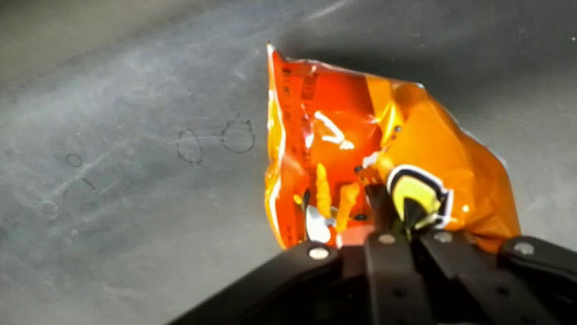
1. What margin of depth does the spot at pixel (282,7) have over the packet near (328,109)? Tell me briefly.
I'd say 3.2 centimetres.
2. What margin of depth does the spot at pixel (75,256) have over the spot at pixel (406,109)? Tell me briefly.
I'd say 11.1 centimetres.
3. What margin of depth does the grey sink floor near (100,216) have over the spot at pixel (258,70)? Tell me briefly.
I'd say 4.4 centimetres.
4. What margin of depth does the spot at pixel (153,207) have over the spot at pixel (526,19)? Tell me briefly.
I'd say 5.6 centimetres.
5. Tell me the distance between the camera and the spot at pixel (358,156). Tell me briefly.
The depth is 15.1 centimetres.
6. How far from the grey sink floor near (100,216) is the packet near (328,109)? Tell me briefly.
Roughly 14.6 centimetres.
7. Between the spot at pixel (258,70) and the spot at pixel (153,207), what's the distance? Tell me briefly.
About 9.0 centimetres apart.
